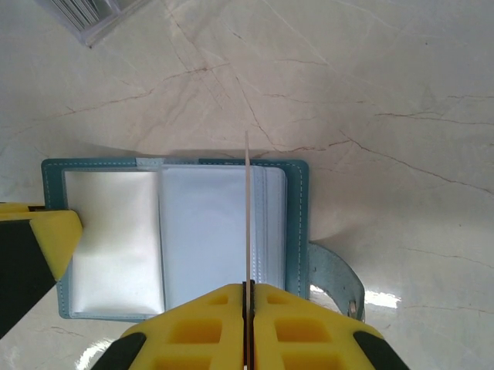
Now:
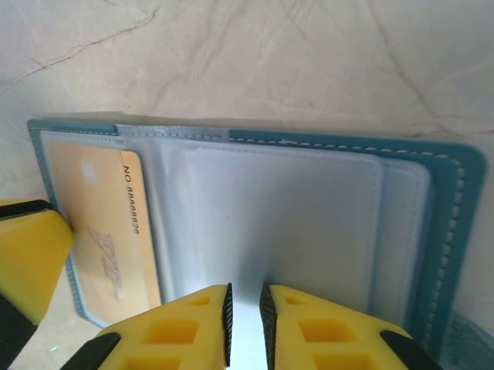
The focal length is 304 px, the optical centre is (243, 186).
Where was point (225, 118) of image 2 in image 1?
[184, 144]
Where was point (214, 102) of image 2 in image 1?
[178, 136]
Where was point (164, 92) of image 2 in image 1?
[151, 129]
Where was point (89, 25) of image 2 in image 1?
[111, 92]
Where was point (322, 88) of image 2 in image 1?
[229, 131]
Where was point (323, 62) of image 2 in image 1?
[229, 120]
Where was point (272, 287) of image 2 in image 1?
on the gripper
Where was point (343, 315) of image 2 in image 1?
on the gripper
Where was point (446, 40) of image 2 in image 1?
[273, 115]
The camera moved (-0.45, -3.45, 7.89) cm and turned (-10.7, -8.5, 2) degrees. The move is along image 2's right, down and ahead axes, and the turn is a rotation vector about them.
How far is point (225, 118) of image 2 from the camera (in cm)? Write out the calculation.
Same point in image 1: (184, 144)
Lens distortion: small
Without the rotation = (184, 144) rotated by (10.7, 8.5, -2) degrees = (226, 87)
Parallax in y = 87 - 118 = -31 px
Pixels from centre = 87 - 186 = -99 px
Depth = (focal length × move down - pixels from centre × move ahead) / parallax = (304 × (-3.45) - (-99) × 7.89) / (-31) = (-1048.8 - (-781.11)) / (-31) = -267.69 / (-31) = 8.6 cm
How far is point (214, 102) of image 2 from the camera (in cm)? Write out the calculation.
Same point in image 1: (178, 136)
Lens distortion: small
Without the rotation = (178, 136) rotated by (10.7, 8.5, -2) degrees = (219, 78)
Parallax in y = 78 - 102 = -24 px
Pixels from centre = 78 - 186 = -108 px
Depth = (focal length × move down - pixels from centre × move ahead) / parallax = (304 × (-3.45) - (-108) × 7.89) / (-24) = (-1048.8 - (-852.12)) / (-24) = -196.68 / (-24) = 8.2 cm
